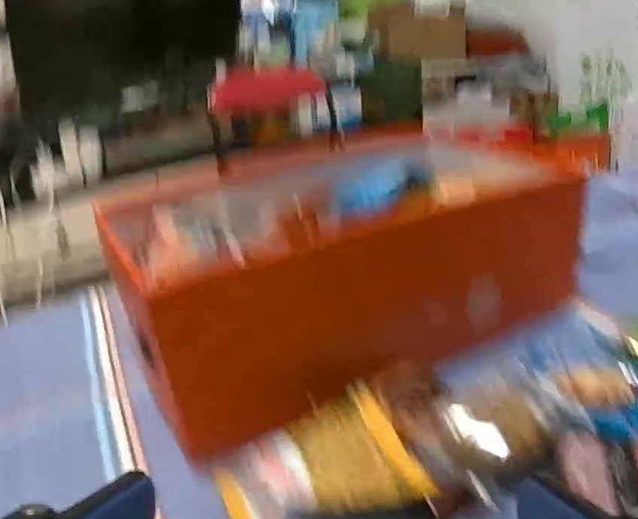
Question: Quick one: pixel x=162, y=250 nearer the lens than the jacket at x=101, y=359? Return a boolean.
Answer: can't see any jacket

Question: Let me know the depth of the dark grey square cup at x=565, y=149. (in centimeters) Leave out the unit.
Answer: not visible

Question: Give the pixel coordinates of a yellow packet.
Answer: x=363, y=458

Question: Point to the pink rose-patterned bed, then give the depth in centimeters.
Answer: no pink rose-patterned bed in view

